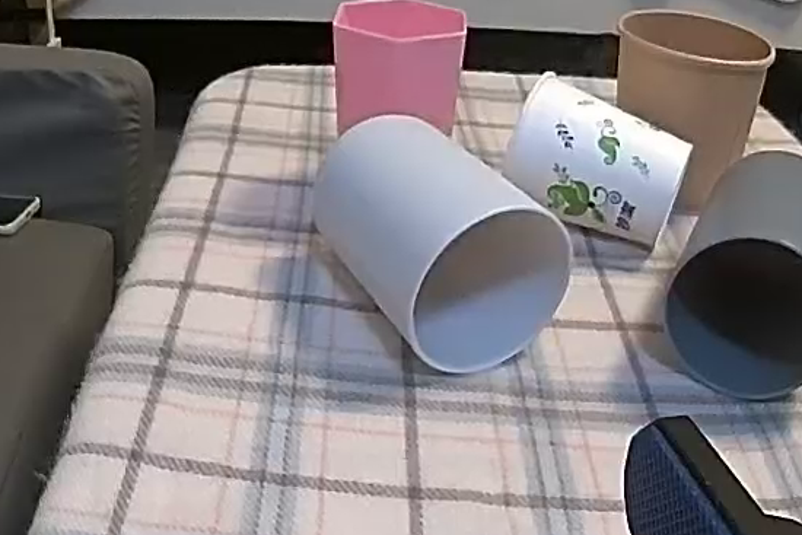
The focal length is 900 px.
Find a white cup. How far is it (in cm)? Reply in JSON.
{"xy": [444, 242], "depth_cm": 30.4}
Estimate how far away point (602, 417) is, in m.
0.310
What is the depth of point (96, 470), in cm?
28.5
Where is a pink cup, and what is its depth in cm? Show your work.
Location: (395, 45)
Edges: (336, 65), (461, 65)
Apparent span = 461 - 336 = 125 px
True span ≈ 5.8 cm
Depth = focal length × true span / apparent span = 900 × 5.8 / 125 = 41.8 cm
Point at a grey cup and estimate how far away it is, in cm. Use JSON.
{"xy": [760, 283], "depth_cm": 36.2}
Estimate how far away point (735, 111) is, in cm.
42.3
